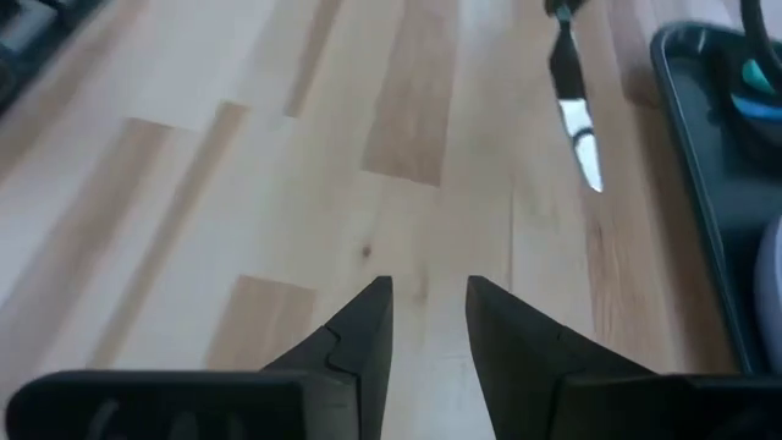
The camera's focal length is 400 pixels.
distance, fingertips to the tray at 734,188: 27cm
